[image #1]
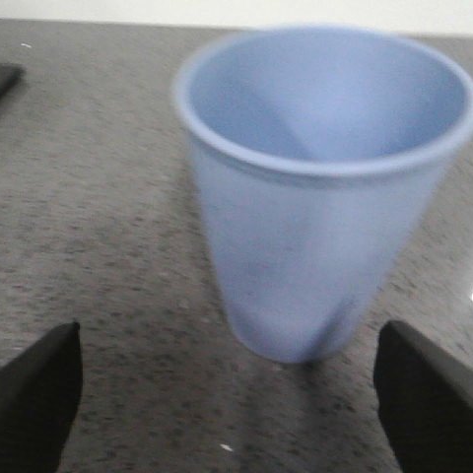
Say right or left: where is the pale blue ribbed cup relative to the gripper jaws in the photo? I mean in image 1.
right
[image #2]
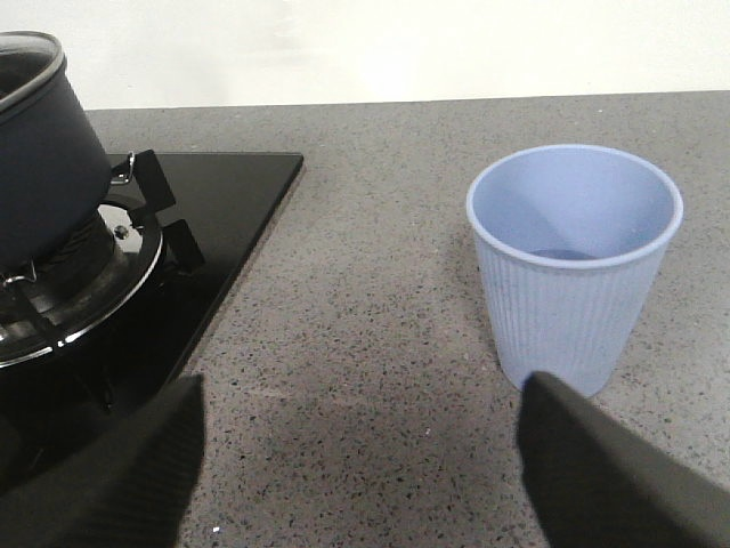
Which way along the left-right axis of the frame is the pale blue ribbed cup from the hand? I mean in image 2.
right
